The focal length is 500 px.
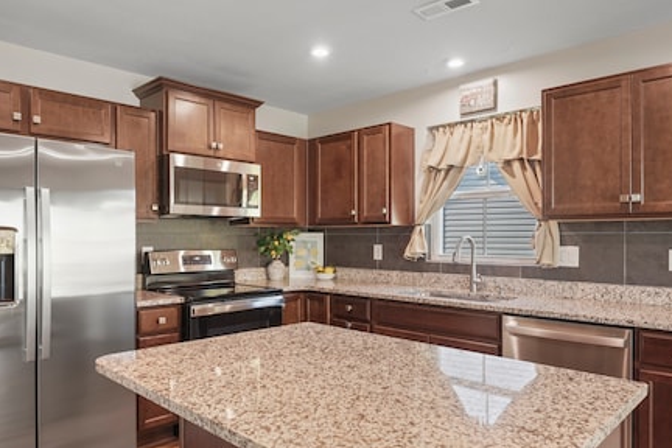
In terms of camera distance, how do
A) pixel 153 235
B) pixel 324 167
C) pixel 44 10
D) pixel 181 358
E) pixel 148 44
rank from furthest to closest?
pixel 324 167 > pixel 153 235 > pixel 148 44 > pixel 44 10 > pixel 181 358

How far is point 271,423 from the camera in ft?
3.12

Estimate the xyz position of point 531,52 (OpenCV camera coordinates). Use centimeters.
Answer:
(125, -110, 329)

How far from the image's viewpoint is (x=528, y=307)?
2.76m

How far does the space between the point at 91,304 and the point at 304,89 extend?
237 cm

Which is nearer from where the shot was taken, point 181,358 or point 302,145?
point 181,358

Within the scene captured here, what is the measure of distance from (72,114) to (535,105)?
295 centimetres

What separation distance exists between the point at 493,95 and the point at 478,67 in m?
0.22

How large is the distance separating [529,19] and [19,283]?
9.72 feet

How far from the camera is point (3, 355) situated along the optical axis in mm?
2264

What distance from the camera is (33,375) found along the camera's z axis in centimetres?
235

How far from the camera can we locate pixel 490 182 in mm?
3693

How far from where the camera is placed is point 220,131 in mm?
3716

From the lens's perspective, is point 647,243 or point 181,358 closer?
point 181,358

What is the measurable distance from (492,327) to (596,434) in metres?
1.98

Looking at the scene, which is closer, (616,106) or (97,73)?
(616,106)

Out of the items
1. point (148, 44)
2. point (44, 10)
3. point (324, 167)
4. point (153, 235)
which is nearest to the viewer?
point (44, 10)

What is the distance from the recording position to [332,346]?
1.67 m

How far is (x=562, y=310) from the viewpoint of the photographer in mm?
2651

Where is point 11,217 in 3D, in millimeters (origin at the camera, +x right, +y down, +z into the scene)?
(-1533, -31, 2305)

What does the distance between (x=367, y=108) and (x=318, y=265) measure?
151 cm

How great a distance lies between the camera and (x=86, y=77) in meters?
3.37

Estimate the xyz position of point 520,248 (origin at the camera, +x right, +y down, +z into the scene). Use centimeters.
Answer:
(128, 17, 351)
